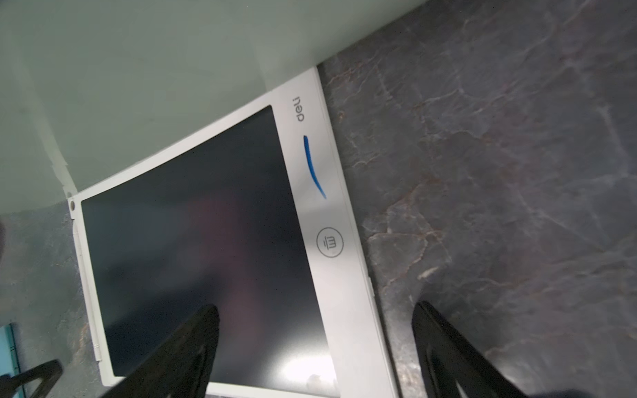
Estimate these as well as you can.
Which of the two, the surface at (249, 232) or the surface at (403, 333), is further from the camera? The surface at (249, 232)
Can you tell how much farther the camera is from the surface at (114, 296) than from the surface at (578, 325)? 10.9 cm
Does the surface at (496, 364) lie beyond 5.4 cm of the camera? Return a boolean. True
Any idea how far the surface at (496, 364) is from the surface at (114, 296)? 25.6 cm
